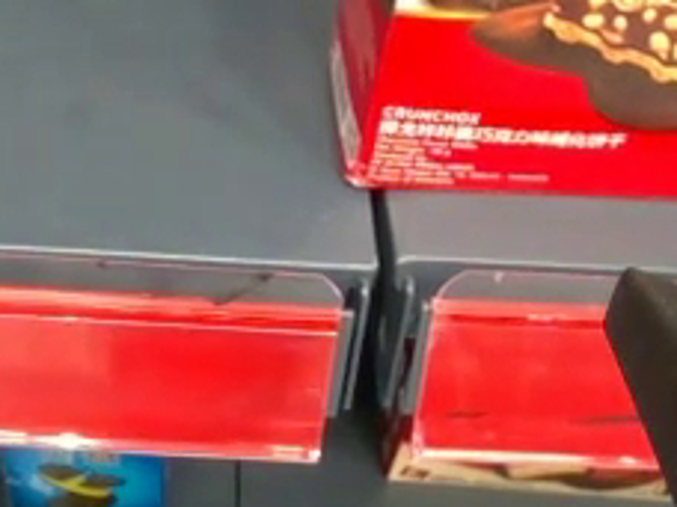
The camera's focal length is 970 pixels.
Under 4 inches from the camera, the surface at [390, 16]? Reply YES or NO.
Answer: NO
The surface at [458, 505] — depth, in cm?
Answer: approximately 63.4 centimeters
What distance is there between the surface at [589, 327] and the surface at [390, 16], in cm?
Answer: approximately 8.1 centimeters
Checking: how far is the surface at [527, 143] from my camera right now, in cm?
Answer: approximately 23.1 centimeters
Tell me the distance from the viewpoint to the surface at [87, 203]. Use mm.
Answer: approximately 225 millimeters
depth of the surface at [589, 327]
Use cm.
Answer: approximately 22.3 centimeters
